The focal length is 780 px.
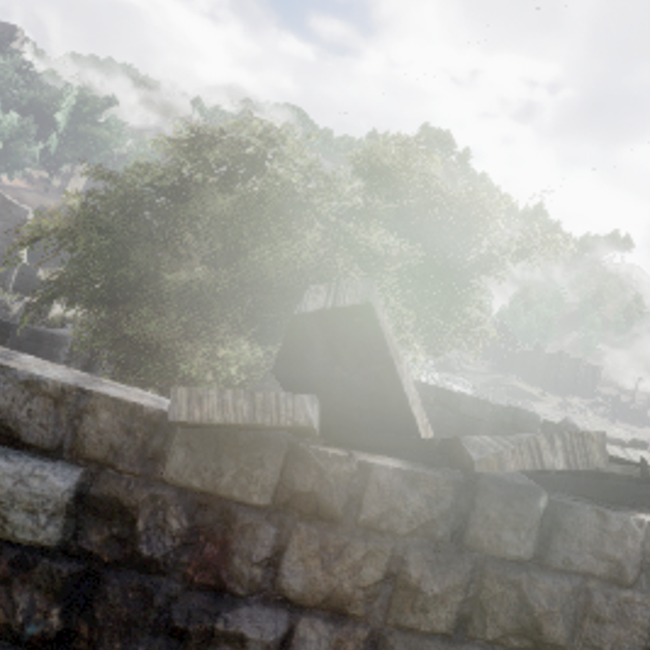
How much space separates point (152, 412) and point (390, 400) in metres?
1.28

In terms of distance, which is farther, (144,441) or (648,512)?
(648,512)

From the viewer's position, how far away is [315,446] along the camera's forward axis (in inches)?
168

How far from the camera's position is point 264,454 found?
415cm

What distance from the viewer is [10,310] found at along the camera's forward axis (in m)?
35.7

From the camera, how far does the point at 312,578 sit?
13.8ft

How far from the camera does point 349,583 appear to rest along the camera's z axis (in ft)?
13.7

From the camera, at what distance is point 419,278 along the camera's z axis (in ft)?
107

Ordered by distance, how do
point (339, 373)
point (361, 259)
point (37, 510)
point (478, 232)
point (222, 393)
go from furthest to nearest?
point (478, 232), point (361, 259), point (339, 373), point (37, 510), point (222, 393)

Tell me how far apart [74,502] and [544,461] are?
223cm

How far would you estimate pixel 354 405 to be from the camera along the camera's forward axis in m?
4.69

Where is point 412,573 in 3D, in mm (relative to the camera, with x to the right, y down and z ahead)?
(496, 1232, 4174)

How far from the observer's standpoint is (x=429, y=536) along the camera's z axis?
4.17m

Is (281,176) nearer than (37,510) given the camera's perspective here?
No

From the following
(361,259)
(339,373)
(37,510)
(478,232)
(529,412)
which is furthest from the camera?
(478,232)

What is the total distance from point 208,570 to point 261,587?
10.7 inches

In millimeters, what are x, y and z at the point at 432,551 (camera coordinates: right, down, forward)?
(596, 1134, 4172)

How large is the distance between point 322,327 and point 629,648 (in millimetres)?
2306

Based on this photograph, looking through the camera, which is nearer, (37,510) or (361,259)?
(37,510)

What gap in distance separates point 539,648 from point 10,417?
2.85 m

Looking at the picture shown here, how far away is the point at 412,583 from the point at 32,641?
5.79ft

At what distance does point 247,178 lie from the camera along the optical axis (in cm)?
1863

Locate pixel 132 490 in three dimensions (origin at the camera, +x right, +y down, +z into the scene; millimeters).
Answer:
(-865, 764, 4230)
